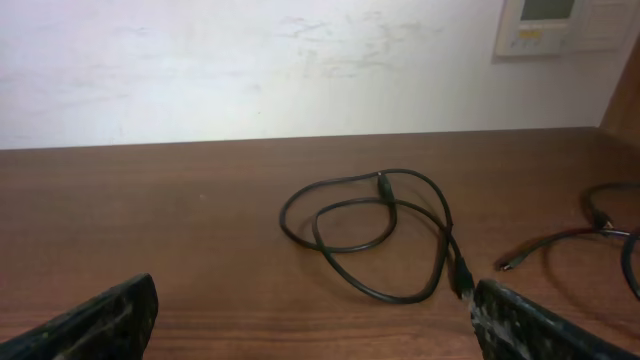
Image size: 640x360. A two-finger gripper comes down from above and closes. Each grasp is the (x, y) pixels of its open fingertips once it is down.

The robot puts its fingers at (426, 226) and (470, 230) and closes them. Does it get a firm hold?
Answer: Yes

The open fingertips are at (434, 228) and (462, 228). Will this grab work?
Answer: Yes

